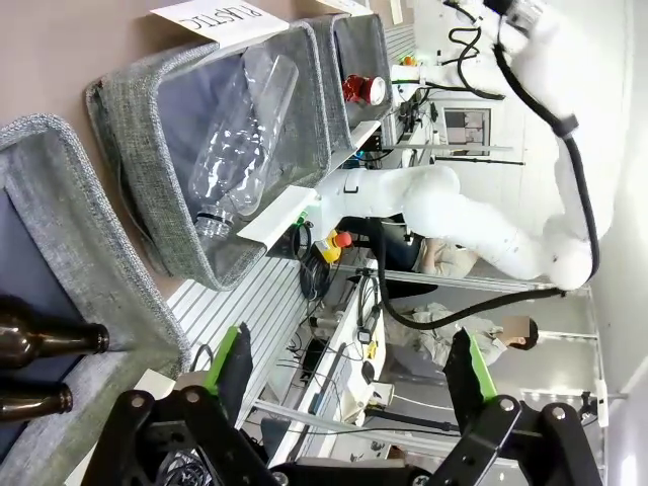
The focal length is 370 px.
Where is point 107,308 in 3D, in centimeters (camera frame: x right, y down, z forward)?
(-19.1, 5.3, 28.2)

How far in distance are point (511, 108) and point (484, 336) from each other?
1915 millimetres

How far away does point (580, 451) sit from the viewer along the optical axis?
0.069 m

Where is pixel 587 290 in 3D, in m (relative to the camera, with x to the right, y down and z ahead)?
(2.681, 0.424, 3.046)

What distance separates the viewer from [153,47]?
315 millimetres

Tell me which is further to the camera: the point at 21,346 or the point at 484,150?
the point at 484,150

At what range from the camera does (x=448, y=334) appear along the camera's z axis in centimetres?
243.9

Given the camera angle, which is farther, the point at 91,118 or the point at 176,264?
the point at 176,264

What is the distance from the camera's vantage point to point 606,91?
89.72 inches

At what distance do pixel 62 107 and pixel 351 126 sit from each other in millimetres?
547

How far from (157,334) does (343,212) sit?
61.9 cm

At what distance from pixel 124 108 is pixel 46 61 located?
0.304ft

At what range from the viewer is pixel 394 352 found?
2.707 m

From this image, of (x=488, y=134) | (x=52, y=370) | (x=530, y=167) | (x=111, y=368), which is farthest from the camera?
(x=530, y=167)

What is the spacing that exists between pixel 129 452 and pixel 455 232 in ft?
2.394

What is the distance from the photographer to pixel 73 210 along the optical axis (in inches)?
8.78

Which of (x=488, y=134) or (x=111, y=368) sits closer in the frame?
(x=111, y=368)

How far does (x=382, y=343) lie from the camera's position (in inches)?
59.30

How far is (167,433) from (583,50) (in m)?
3.451

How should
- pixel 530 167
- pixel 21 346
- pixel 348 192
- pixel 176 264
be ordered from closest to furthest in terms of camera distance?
pixel 21 346 → pixel 176 264 → pixel 348 192 → pixel 530 167

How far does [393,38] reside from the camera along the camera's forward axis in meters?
1.723

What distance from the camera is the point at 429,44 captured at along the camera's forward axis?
2.438 meters

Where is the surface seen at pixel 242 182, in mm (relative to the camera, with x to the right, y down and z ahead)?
(-109, -88, 477)
